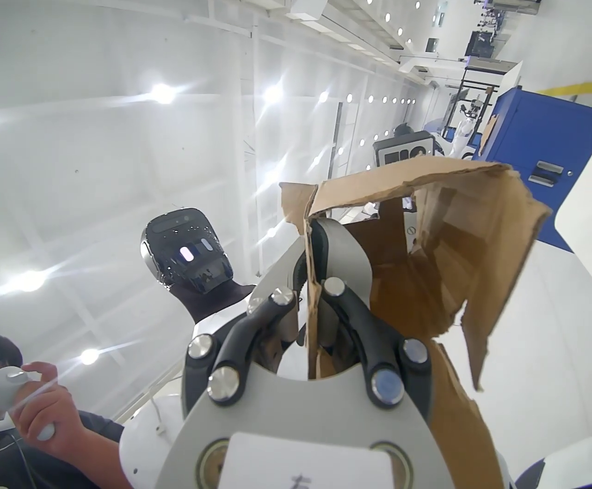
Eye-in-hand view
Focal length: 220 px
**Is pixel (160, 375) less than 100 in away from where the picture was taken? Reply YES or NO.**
NO

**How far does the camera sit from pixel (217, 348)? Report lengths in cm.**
I'd estimate 7.1 cm.

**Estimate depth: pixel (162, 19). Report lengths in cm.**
Roughly 256.4 cm.

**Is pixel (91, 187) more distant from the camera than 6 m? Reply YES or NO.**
NO

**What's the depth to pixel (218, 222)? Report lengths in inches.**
The camera is 161.0 in from pixel (218, 222).

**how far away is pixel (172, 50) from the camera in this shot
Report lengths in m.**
2.764 m or so.

